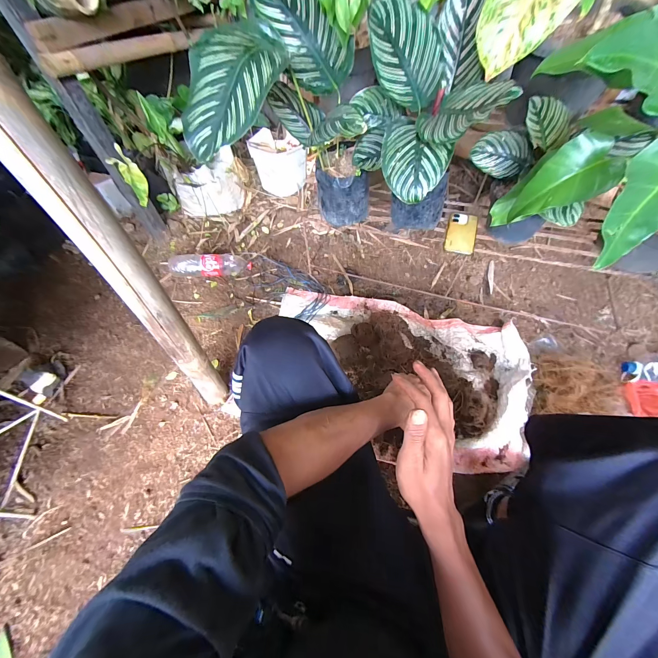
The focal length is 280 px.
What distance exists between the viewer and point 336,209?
0.81m

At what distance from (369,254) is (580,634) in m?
1.11

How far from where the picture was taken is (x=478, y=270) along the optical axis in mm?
1120

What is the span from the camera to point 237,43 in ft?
1.65

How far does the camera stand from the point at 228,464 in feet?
0.80

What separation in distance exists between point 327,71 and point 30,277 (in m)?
1.48

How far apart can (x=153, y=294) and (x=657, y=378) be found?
1309mm

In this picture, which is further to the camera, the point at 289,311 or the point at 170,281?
the point at 170,281

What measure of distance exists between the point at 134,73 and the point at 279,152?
2.532 ft

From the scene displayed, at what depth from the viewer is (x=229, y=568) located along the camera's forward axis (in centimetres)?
18.7

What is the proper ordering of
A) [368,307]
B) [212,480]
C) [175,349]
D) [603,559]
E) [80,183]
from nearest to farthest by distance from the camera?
[212,480] < [603,559] < [80,183] < [175,349] < [368,307]

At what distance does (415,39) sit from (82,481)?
4.166 ft

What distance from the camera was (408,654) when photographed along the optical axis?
286 millimetres

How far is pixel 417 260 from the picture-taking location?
3.886 ft

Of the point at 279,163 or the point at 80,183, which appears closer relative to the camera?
the point at 80,183

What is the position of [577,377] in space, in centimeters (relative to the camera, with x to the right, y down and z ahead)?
(66.9, 13.1, 75.4)

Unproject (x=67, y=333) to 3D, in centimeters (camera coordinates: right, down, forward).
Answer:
(-95.1, 1.8, 101.7)

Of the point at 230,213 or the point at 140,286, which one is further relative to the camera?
the point at 230,213

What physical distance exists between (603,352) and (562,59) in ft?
2.84

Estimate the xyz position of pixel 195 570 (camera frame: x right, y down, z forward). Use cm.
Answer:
(-8.5, 15.4, 17.8)

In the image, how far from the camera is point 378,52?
545mm

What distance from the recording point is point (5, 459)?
767 millimetres

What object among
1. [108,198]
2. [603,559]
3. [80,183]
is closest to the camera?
[603,559]
